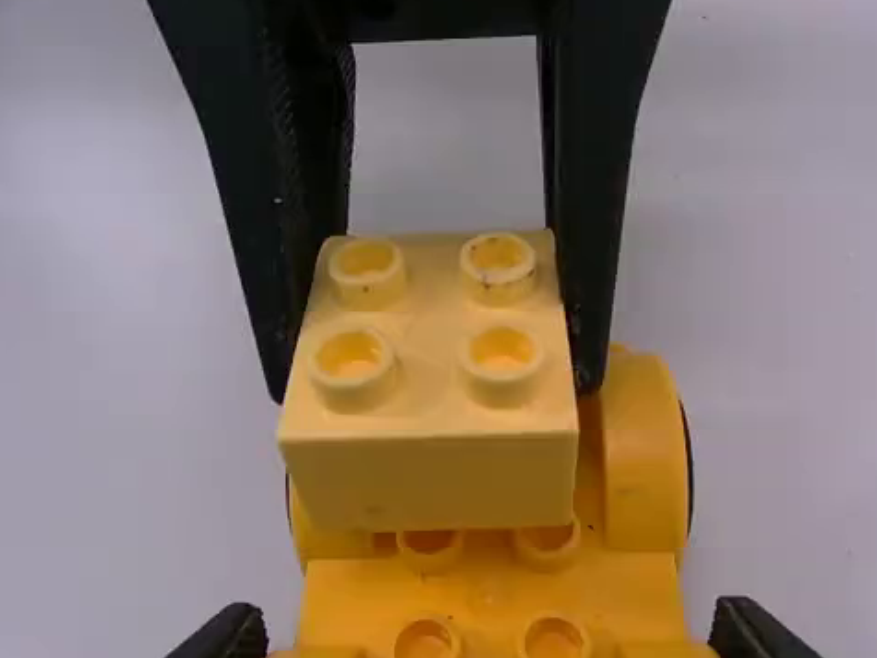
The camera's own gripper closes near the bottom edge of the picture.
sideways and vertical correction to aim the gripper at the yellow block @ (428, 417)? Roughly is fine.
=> Left: 1 centimeter / up: 4 centimeters.
